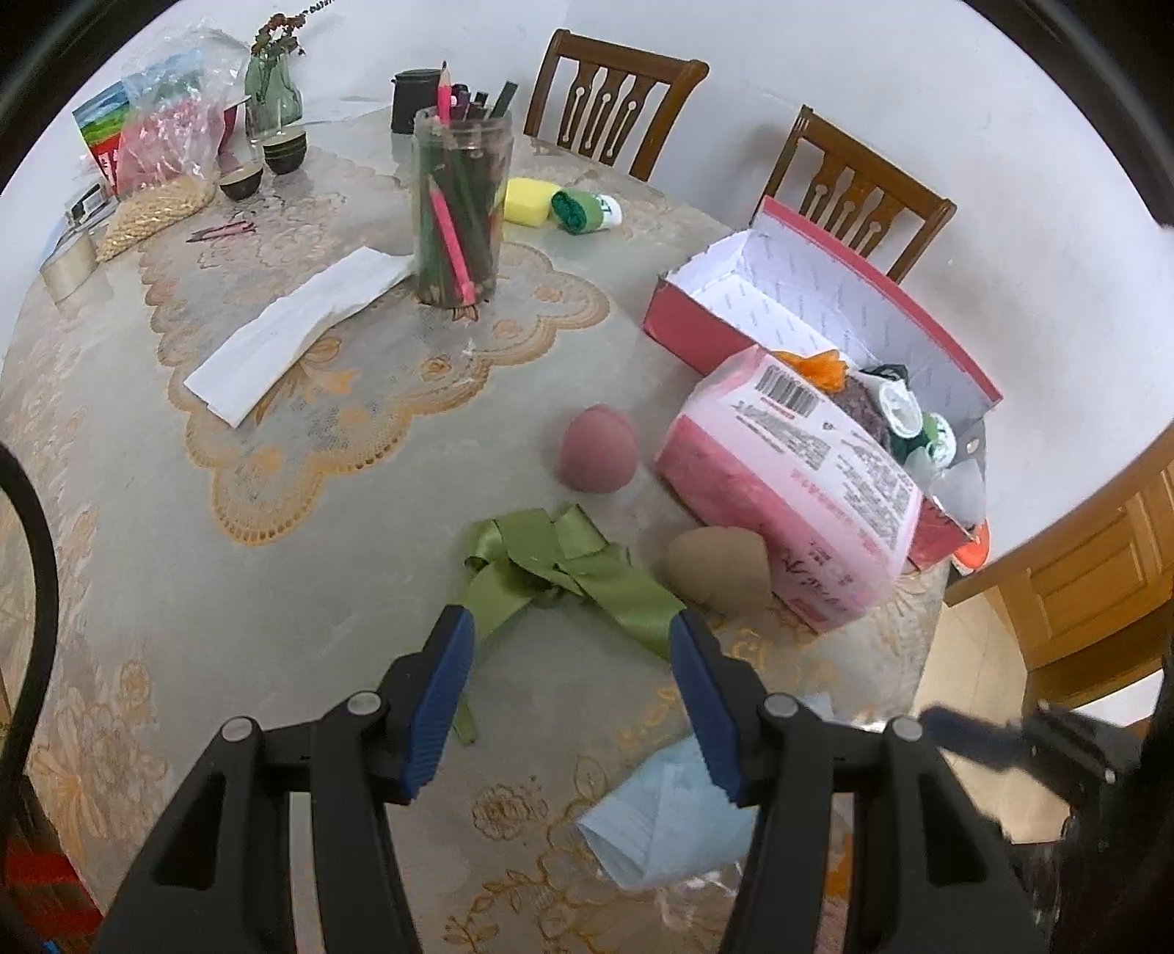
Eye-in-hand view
If the image is given a quarter turn clockwise, would the pink ball end up below or above the pink packet located at <789, 483>?
A. below
B. above
B. above
For someone standing behind the camera and facing the same way, is the pink ball to their right or left of the pink packet located at <789, 483>?
A. left
B. right
A. left
